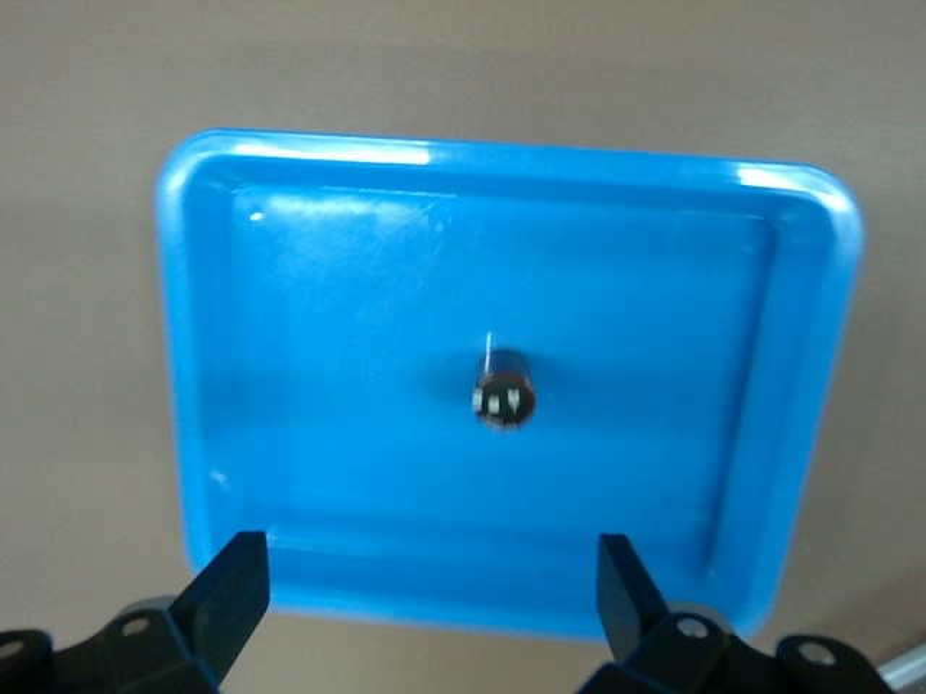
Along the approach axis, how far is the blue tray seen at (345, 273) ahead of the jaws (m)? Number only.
0.143

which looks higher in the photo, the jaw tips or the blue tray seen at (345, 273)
the blue tray seen at (345, 273)

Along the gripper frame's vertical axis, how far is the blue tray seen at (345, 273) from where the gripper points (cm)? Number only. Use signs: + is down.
-9.2

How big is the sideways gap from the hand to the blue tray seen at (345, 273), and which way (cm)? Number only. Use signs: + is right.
-5.5

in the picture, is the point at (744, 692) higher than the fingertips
no

